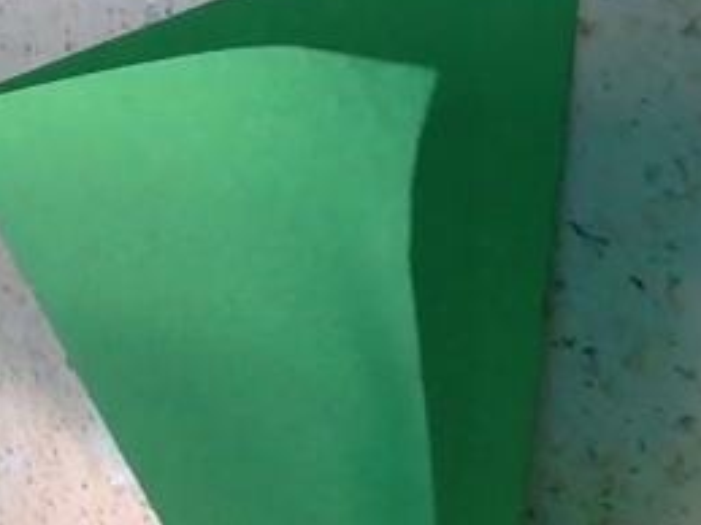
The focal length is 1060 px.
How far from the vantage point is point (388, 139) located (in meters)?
0.11

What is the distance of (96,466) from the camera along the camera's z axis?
302 millimetres

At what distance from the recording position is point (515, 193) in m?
0.14

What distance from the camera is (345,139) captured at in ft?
0.37

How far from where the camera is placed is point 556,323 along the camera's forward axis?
0.480ft

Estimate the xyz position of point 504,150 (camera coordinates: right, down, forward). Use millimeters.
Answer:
(19, -14, 132)

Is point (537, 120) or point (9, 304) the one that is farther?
point (9, 304)

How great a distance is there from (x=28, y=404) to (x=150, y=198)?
0.23 metres

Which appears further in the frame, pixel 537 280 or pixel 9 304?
pixel 9 304

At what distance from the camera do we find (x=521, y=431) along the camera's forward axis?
0.495 feet

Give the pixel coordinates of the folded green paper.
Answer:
[347, 285]

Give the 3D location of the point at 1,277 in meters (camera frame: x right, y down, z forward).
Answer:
(-0.102, 0.005, 0.320)

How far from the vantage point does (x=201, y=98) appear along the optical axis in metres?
0.12

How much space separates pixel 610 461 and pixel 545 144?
1.79 inches

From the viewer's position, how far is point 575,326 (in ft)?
0.47
